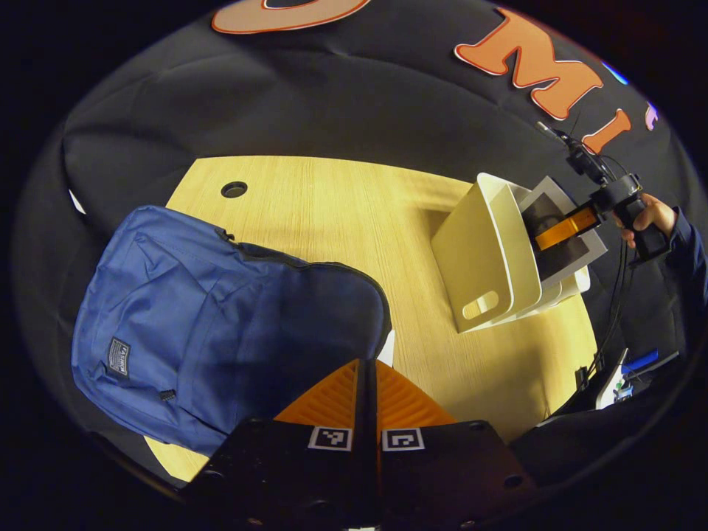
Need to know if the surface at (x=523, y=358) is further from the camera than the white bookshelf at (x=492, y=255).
yes

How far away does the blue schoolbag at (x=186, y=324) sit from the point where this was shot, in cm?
23.3 centimeters

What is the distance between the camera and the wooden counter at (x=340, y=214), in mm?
452 millimeters

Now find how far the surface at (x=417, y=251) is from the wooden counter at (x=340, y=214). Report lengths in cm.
17.3 centimeters

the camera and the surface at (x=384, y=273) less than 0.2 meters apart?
no

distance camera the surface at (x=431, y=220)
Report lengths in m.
0.512 meters

